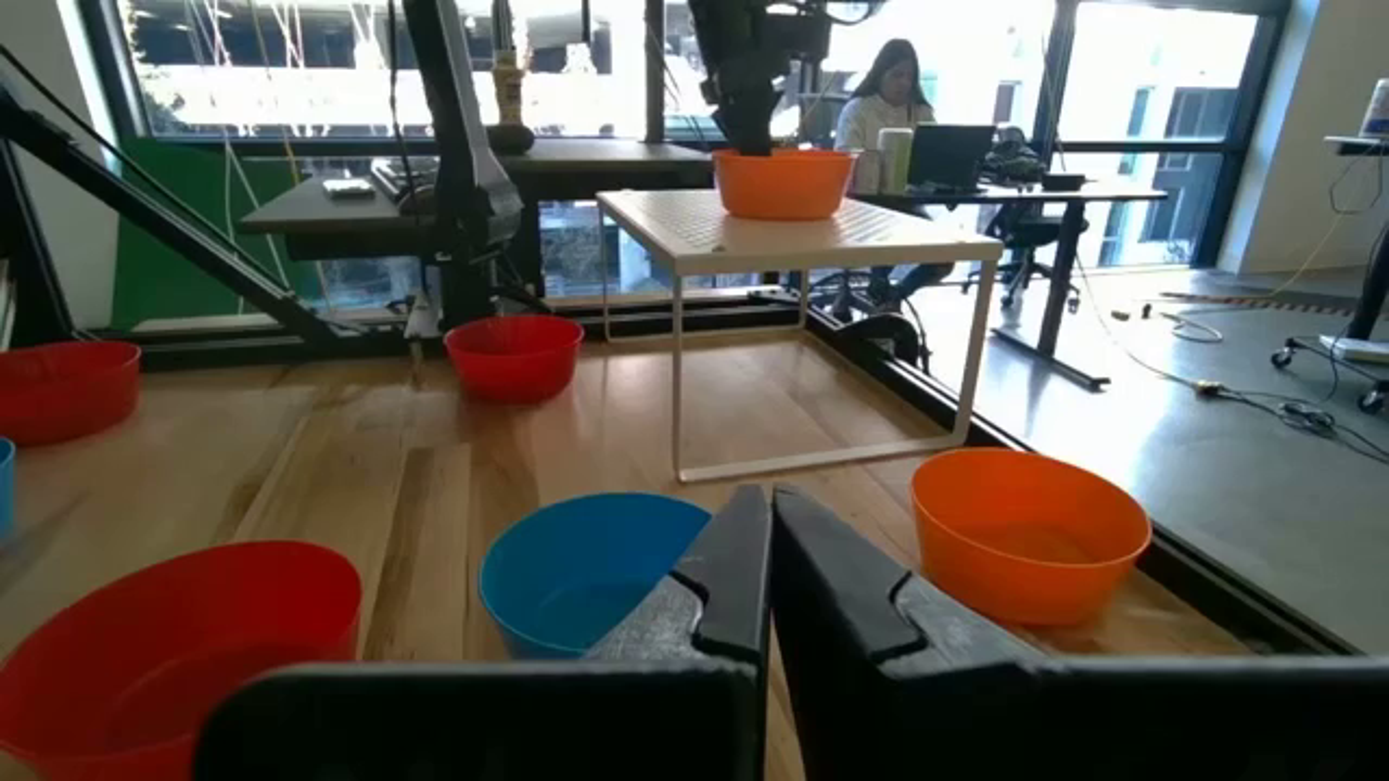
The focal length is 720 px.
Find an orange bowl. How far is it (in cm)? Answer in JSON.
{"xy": [1025, 528], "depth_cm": 42.1}
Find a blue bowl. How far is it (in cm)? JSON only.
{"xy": [591, 569], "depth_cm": 37.5}
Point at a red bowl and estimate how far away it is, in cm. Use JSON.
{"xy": [181, 643], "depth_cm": 31.8}
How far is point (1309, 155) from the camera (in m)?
3.88
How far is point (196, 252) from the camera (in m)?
0.63
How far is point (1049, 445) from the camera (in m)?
2.25
